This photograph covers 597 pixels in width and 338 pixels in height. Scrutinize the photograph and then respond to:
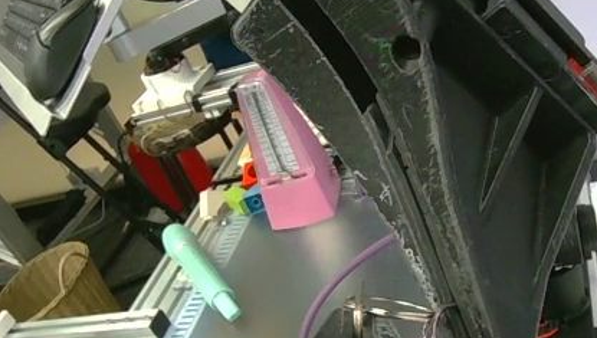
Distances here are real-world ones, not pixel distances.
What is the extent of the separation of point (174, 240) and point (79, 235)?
191.8 cm

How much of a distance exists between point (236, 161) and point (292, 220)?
0.294 meters

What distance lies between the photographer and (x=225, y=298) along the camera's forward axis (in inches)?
28.98

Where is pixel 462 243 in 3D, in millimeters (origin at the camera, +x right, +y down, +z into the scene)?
(39, 18, 144)

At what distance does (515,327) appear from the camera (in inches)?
5.50

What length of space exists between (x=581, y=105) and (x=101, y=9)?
50.0cm

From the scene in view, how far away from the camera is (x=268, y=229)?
0.881 m

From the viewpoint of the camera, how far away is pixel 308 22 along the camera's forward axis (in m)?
0.179

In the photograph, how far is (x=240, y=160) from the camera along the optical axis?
43.23 inches

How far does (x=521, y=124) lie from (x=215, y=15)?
25.74 inches

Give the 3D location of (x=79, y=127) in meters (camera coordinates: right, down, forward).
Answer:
(-0.726, -0.132, 2.198)

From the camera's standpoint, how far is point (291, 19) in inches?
6.99

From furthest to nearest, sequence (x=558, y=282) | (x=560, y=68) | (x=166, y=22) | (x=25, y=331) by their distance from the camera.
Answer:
(x=25, y=331) > (x=166, y=22) > (x=558, y=282) > (x=560, y=68)

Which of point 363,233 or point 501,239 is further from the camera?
point 363,233

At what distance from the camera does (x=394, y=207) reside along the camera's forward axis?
0.526 ft

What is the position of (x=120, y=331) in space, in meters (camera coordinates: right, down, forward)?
(-0.220, 0.203, 0.778)

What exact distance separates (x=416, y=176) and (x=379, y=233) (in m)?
0.627

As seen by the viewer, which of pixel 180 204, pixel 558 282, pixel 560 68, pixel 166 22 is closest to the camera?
pixel 560 68

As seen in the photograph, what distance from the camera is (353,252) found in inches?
30.05

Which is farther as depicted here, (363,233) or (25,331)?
(25,331)

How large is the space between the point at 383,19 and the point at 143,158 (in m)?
2.488

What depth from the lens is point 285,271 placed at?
0.784 m
